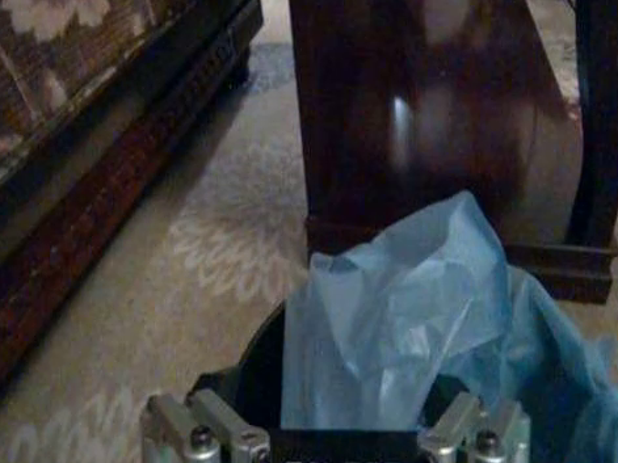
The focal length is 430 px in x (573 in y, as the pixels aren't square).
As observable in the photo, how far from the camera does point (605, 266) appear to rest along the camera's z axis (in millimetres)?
590

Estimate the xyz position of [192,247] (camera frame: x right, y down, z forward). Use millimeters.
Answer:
(-222, 23, 812)

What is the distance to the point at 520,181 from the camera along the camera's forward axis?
703mm

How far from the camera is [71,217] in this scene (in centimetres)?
64.4

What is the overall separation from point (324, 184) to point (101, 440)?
418 mm

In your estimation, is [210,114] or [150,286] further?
[210,114]

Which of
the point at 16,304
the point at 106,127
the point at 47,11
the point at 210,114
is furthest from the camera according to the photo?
the point at 210,114

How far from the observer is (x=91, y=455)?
0.547m

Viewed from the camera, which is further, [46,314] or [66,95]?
[46,314]

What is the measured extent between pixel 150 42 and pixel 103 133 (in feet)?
0.455

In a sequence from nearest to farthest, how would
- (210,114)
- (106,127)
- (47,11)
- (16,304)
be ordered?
(47,11)
(16,304)
(106,127)
(210,114)

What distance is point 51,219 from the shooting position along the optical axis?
61.6 cm

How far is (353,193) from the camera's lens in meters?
0.717

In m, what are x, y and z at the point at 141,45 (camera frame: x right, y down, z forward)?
(-0.262, -0.218, 0.668)

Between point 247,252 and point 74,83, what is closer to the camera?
point 74,83

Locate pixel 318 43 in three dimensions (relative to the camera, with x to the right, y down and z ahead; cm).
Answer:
(1.3, -19.7, 60.2)

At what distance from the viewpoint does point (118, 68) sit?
62.0cm

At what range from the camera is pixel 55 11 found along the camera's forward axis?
512mm

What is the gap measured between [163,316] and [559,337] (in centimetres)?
59.1

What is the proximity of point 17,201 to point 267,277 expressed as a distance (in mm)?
369

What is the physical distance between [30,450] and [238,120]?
75.3 centimetres

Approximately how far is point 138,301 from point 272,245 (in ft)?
0.794

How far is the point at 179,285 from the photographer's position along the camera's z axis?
74.5 centimetres
